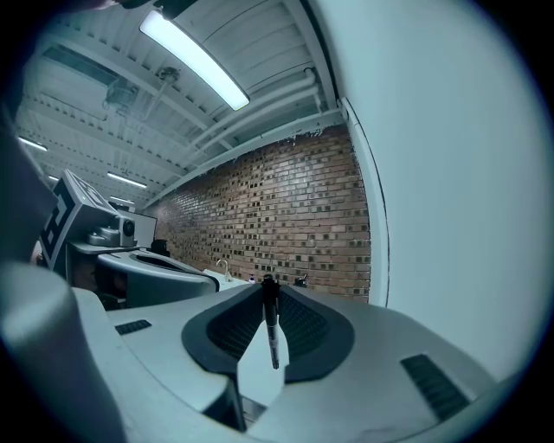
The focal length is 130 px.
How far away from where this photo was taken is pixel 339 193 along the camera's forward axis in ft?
3.432

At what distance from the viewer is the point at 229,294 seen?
0.080 meters

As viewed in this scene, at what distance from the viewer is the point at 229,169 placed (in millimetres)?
1841

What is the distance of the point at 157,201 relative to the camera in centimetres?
368.8

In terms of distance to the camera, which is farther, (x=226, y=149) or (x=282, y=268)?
(x=226, y=149)

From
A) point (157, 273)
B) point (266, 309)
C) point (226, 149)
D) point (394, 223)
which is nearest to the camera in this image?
point (157, 273)

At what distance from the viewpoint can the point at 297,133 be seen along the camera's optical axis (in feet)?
4.563

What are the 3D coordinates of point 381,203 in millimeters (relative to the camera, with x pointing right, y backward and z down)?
(534, -551, -86)

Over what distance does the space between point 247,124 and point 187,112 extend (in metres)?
0.879

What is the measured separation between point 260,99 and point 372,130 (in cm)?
117.3

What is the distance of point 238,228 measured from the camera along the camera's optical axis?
1.495 meters

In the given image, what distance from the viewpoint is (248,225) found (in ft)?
4.699

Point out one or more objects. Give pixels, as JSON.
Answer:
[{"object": "tube light", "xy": [195, 60]}, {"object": "thin black pen", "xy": [270, 324]}]

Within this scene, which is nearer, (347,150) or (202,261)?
(347,150)

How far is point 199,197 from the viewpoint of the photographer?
6.920 feet

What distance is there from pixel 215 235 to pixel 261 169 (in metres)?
1.054

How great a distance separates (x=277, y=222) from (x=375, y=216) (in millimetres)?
828

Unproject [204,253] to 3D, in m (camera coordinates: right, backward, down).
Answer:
(-1.008, -1.723, 0.476)
